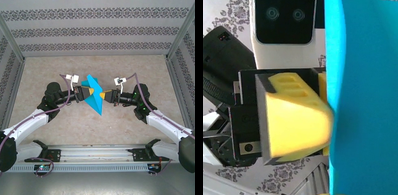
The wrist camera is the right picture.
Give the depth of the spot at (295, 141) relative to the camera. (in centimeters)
Roughly 11.3 centimeters.

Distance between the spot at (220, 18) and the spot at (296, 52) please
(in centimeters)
Close to 55.8 centimeters.

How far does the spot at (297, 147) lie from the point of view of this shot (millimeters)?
The spot at (297, 147) sits about 112 millimeters away.

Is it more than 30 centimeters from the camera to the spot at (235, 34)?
Yes

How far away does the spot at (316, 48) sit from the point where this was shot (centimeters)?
Approximately 70.1 centimeters.

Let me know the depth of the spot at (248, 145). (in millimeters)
Maybe 186 millimeters.

